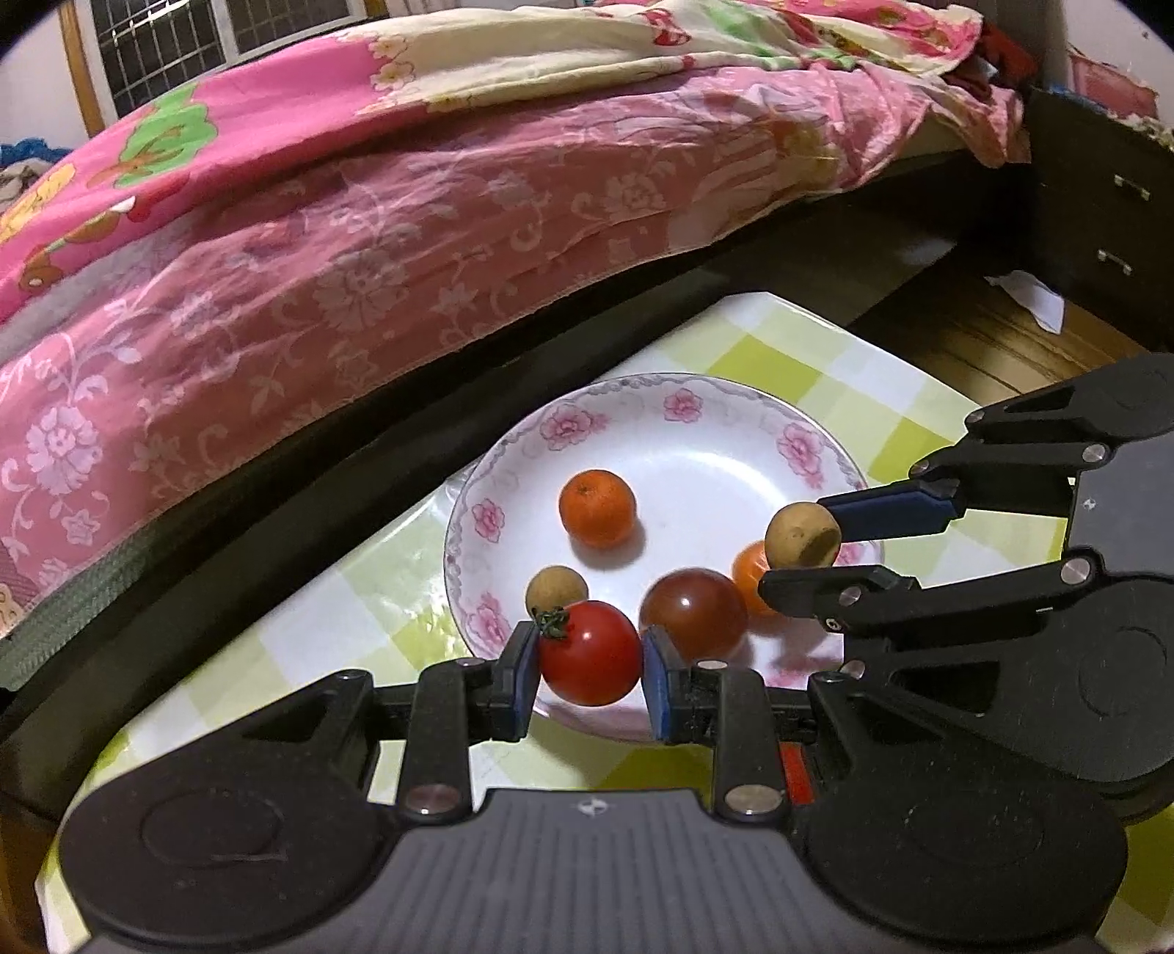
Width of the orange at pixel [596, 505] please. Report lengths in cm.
3.3 cm
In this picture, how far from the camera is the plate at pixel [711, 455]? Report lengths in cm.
26.8 cm
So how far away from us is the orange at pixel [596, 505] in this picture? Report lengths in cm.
23.1 cm
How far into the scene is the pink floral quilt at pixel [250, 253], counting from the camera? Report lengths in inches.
7.5 in
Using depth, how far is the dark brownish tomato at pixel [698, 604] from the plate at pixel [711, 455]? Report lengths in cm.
10.5 cm
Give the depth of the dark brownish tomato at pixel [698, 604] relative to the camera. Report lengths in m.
0.185 m
